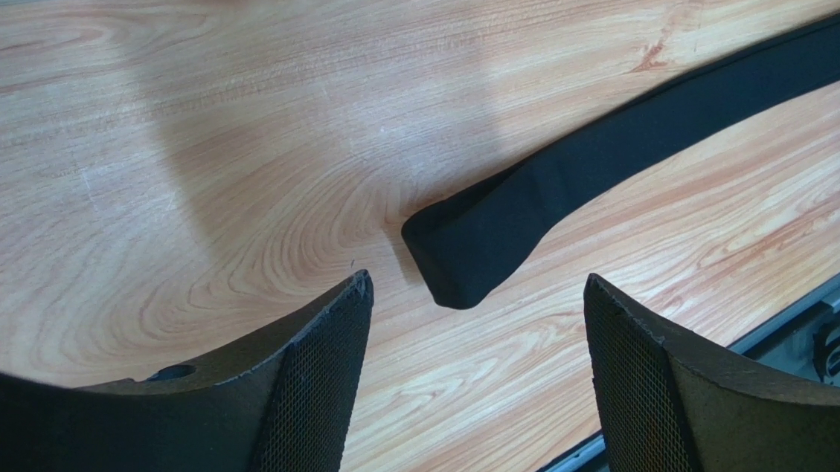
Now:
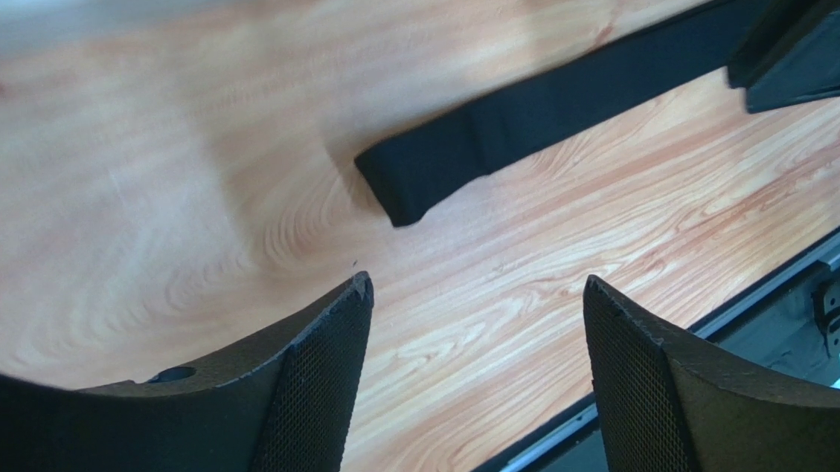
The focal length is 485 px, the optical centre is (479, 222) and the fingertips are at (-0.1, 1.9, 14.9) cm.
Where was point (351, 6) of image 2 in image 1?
out of view
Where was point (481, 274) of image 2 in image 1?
[499, 306]
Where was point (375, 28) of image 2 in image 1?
[413, 23]
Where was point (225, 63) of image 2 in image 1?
[236, 47]
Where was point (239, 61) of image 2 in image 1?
[253, 46]
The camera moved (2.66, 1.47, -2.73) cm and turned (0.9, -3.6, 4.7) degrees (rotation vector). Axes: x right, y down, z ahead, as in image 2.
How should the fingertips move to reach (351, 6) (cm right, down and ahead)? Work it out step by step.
Same point in image 1: out of view, so can't triangulate
Depth by eye ≈ 20.8 cm
Right of the camera = (x − centre x) × depth / focal length = (351 − 479) × 20.8 / 485 = -5.5 cm
Down from the camera = (y − centre y) × depth / focal length = (6 − 222) × 20.8 / 485 = -9.3 cm
From the fingertips = (right, down, depth) − fingertips = (-5.5, -9.3, 20.8) − (-0.1, 1.9, 14.9) = (-5.4, -11.2, 5.9) cm
Would closing now pinch that exact spot? no
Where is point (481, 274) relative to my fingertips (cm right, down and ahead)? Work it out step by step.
Same point in image 1: (499, 306)
Lens distortion: small
Without the rotation = (499, 306) rotated by (-0.9, 3.6, -4.7) degrees = (537, 311)
Disparity in x = 537 − 481 = 56 px
Pixels from centre = 537 − 479 = 58 px
Depth = (focal length × move right − pixels from centre × move ahead) / disparity = (485 × 2.66 − 58 × (-2.73)) / 56 = (1290.1 − (-158.34)) / 56 = 1448.44 / 56 = 25.9 cm
Right of the camera = (x − centre x) × depth / focal length = (481 − 479) × 25.9 / 485 = 0.1 cm
Down from the camera = (y − centre y) × depth / focal length = (274 − 222) × 25.9 / 485 = 2.8 cm
From the fingertips = (right, down, depth) − fingertips = (0.1, 2.8, 25.9) − (-0.1, 1.9, 14.9) = (0.2, 0.9, 11.0) cm
Would closing now pinch that exact spot? no
